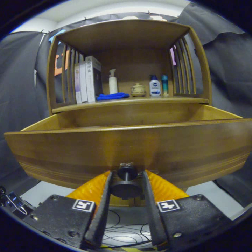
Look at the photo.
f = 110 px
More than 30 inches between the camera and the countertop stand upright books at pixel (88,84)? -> No
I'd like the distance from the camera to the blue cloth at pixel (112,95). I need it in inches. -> 20 inches
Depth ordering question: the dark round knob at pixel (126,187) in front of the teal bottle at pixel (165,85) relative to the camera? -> Yes
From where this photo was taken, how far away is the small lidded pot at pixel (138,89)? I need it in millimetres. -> 554 millimetres
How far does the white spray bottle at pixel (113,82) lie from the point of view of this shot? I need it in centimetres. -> 58 centimetres
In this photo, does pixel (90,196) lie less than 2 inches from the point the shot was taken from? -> No
